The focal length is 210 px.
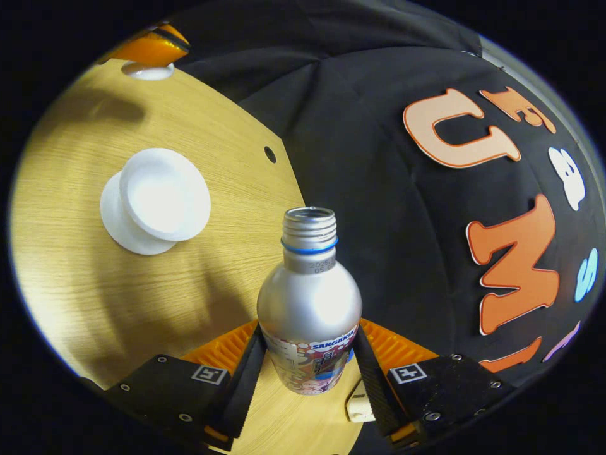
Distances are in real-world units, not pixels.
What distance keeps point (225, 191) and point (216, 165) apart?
0.060 m

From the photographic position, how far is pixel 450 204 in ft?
1.261

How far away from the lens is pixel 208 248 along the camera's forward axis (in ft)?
0.821

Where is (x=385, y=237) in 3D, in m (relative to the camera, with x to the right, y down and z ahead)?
(0.202, 0.028, 0.472)

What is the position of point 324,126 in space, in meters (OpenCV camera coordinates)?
(0.065, -0.352, 0.557)

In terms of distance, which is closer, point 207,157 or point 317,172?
point 207,157

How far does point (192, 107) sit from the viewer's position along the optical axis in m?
0.304

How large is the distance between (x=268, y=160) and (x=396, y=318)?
1.886ft

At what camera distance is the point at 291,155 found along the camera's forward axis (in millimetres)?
623

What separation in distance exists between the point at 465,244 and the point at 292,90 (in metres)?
0.772

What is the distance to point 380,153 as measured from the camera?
0.477 metres

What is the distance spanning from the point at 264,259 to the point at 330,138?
435 millimetres

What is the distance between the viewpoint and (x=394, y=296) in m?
0.450

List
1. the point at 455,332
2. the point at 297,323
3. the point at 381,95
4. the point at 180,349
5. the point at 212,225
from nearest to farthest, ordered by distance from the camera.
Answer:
1. the point at 297,323
2. the point at 180,349
3. the point at 212,225
4. the point at 455,332
5. the point at 381,95

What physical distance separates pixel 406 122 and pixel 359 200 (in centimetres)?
29.1

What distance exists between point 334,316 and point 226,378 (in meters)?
0.061

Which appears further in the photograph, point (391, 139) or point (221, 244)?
point (391, 139)

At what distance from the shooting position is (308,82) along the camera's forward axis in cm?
56.2

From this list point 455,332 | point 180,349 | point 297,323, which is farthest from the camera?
point 455,332

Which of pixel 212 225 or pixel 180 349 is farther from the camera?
pixel 212 225

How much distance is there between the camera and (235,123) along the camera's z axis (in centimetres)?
42.5

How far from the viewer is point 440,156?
0.395 metres

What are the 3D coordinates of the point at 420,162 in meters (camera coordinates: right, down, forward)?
(0.291, -0.185, 0.425)
